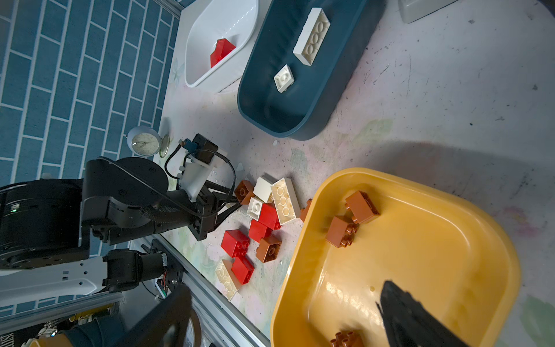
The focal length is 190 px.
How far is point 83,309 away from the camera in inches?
26.32

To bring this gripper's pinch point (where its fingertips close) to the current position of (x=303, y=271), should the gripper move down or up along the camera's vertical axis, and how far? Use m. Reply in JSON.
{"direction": "down", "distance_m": 0.059}

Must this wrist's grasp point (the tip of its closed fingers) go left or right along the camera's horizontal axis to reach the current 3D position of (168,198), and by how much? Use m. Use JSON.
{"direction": "left", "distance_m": 0.132}

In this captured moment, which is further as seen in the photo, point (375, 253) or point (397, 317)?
point (375, 253)

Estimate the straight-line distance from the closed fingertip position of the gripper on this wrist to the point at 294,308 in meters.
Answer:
0.20

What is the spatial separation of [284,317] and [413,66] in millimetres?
332

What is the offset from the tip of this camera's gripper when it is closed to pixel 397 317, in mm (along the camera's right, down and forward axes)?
(48, 2, -14)

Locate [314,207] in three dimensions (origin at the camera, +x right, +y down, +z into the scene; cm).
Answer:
(3.7, 2.8, 22.4)

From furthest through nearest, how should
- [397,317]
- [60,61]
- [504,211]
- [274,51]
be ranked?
1. [60,61]
2. [274,51]
3. [504,211]
4. [397,317]

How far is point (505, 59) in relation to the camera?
7.51 inches

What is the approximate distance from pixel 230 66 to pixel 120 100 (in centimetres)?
51.3

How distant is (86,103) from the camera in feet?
1.96

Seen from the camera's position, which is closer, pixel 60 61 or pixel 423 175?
pixel 423 175

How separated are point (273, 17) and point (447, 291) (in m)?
0.41

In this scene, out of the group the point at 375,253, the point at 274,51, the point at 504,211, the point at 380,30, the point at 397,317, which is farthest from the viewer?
the point at 274,51

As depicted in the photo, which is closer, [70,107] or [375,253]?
[375,253]

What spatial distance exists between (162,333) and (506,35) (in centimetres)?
34.7

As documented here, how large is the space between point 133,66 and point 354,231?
84.9 centimetres

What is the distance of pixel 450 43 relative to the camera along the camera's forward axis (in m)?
0.22

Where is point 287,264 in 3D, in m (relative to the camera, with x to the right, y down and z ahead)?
(0.008, 0.125, 0.314)

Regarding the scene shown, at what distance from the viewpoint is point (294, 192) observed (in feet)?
1.05

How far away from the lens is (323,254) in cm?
27.0

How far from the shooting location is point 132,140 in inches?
23.04

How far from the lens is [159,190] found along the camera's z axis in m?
0.21

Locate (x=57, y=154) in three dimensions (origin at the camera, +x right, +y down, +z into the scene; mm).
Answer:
(-659, -75, 572)

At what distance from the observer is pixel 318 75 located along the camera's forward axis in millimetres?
314

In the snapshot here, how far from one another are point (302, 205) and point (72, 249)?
0.905ft
